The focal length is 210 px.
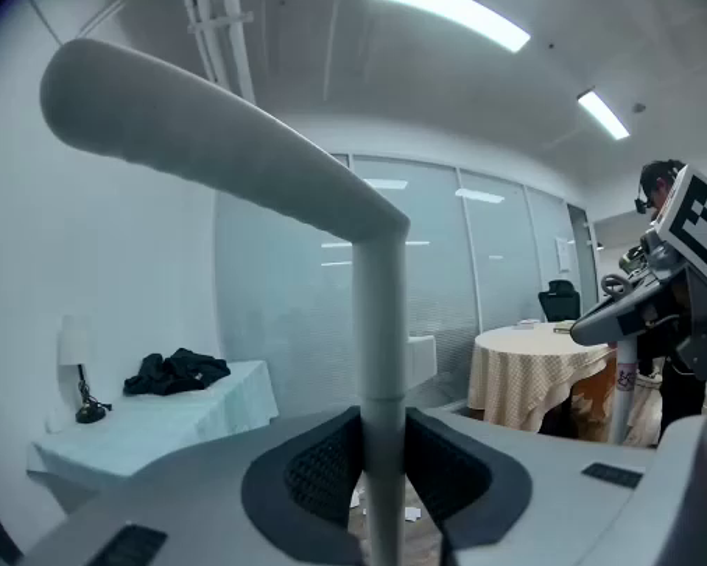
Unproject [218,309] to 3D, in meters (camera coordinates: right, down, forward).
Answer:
(-1.014, 0.180, 1.460)

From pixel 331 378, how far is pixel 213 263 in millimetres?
1250

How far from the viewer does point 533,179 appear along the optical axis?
2109mm

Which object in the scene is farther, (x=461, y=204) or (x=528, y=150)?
(x=528, y=150)

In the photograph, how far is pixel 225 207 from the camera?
1.557m

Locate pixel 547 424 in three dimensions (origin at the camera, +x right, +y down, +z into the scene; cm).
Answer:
(141.2, 102.7, 96.0)

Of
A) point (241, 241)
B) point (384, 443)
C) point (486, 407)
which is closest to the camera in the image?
point (384, 443)

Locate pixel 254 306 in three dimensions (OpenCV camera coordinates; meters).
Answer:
(-0.731, 0.165, 1.504)

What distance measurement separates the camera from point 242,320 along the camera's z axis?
4.846 feet

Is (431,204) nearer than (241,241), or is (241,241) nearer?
(241,241)

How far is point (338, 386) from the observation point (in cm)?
151.4

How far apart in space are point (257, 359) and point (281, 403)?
1.242 ft

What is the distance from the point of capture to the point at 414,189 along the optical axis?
5.912 feet

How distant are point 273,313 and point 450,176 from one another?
6.723 ft

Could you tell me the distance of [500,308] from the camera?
5.856 feet

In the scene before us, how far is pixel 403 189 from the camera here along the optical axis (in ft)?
5.858

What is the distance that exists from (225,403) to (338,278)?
110.8 centimetres

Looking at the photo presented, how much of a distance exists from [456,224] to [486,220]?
41.7cm

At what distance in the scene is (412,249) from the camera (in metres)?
1.729

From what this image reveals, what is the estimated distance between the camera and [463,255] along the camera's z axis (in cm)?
179.3

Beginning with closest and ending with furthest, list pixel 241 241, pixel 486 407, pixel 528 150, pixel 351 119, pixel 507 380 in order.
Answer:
pixel 507 380 → pixel 486 407 → pixel 241 241 → pixel 351 119 → pixel 528 150

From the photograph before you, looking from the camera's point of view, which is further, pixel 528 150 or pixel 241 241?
pixel 528 150

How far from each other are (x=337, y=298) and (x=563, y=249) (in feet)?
10.097
